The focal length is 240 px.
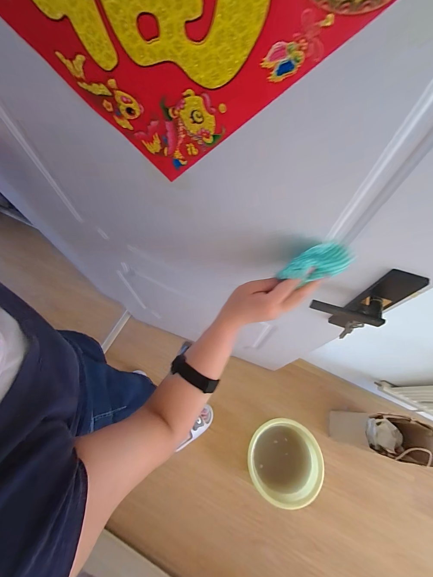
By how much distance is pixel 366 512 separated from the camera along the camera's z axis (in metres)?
1.079

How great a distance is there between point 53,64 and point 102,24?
94mm

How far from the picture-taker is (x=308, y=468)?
107.6cm

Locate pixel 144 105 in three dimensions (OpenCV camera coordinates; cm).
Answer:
(-8.0, -20.3, 26.9)

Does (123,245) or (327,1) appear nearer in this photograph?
(327,1)

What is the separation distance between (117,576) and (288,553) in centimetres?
69.2

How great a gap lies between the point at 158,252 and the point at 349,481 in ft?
4.439

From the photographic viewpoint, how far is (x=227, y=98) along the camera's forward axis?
235mm

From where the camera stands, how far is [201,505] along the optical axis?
109.5cm

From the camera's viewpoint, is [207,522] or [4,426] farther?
[207,522]

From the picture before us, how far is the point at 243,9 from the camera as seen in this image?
0.177 meters

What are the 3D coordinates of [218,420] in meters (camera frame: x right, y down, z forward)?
(0.010, 0.684, 1.261)

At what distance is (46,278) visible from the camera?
1.609 metres

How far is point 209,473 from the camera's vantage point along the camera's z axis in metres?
1.146

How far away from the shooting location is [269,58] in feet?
0.647

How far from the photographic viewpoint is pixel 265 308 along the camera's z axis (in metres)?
0.370

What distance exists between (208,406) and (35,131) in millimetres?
1227

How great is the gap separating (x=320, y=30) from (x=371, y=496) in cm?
159.0

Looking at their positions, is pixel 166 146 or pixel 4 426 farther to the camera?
pixel 166 146

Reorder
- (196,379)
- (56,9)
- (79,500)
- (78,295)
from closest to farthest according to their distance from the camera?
(79,500) → (56,9) → (196,379) → (78,295)

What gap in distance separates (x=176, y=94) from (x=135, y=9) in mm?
62

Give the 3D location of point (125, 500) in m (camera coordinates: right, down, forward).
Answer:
(-0.392, 0.912, 1.051)

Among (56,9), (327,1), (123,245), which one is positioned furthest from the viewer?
(123,245)
